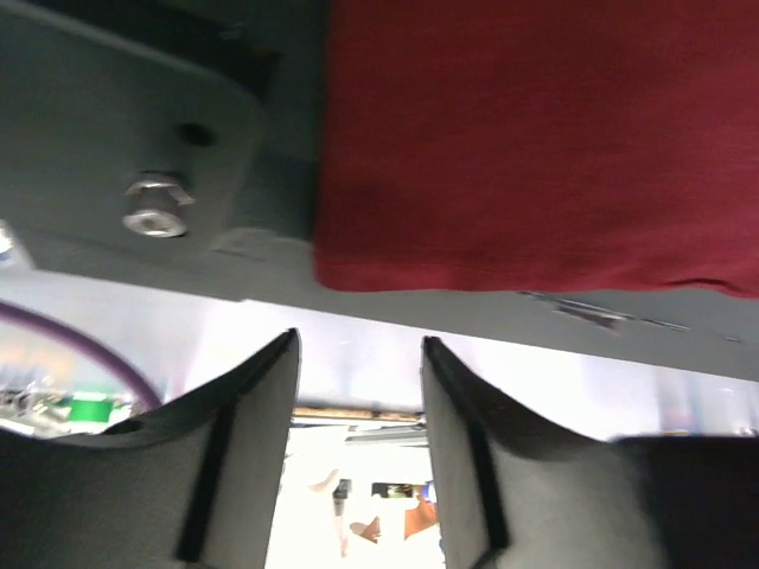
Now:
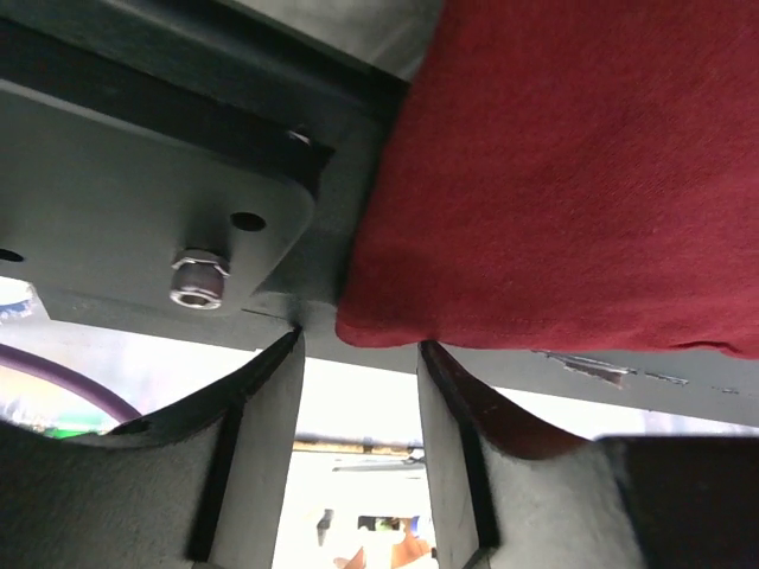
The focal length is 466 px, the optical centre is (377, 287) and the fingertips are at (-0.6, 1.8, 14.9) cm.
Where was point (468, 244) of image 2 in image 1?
[435, 166]
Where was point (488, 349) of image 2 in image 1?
[471, 291]
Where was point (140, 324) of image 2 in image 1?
[125, 271]
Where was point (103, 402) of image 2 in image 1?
[108, 364]
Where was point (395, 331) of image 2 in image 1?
[374, 270]
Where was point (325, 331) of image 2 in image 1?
[305, 275]
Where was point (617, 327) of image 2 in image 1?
[603, 263]
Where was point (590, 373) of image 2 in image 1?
[583, 318]
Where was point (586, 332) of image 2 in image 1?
[571, 270]
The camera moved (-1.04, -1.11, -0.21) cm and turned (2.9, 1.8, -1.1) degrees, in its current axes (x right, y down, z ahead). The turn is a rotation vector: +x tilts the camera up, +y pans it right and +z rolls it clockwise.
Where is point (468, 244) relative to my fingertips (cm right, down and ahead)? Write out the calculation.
Match in image 1: (435, 166)
Lens distortion: small
With the camera's turn undone = (435, 166) rotated by (-2.9, -1.8, 1.1) degrees = (422, 192)
Parallax in y = 192 - 244 = -52 px
Pixels from centre = 192 - 287 = -95 px
Depth = (focal length * move down - pixels from centre * move ahead) / parallax = (466 * (-1.11) - (-95) * (-0.21)) / (-52) = (-517.26 - 19.95) / (-52) = -537.21 / (-52) = 10.3 cm
Right of the camera = (x - centre x) * depth / focal length = (468 - 377) * 10.3 / 466 = 2.0 cm
Down from the camera = (y - centre y) * depth / focal length = (244 - 287) * 10.3 / 466 = -1.0 cm
From the fingertips = (right, down, depth) - fingertips = (2.0, -1.0, 10.3) - (-0.6, 1.8, 14.9) = (2.6, -2.8, -4.6) cm
Between the fingers? no
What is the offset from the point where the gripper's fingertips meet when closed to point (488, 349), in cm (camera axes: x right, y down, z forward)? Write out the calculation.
Match in image 1: (471, 291)
Lens distortion: small
With the camera's turn undone = (471, 291) rotated by (-2.9, -1.8, 1.1) degrees = (456, 316)
Parallax in y = 316 - 349 = -33 px
Pixels from centre = 316 - 287 = 29 px
Depth = (focal length * move down - pixels from centre * move ahead) / parallax = (466 * (-1.11) - 29 * (-0.21)) / (-33) = (-517.26 - (-6.09)) / (-33) = -511.17 / (-33) = 15.5 cm
Right of the camera = (x - centre x) * depth / focal length = (488 - 377) * 15.5 / 466 = 3.7 cm
Down from the camera = (y - centre y) * depth / focal length = (349 - 287) * 15.5 / 466 = 2.1 cm
From the fingertips = (right, down, depth) - fingertips = (3.7, 2.1, 15.5) - (-0.6, 1.8, 14.9) = (4.3, 0.3, 0.6) cm
Between the fingers? maybe
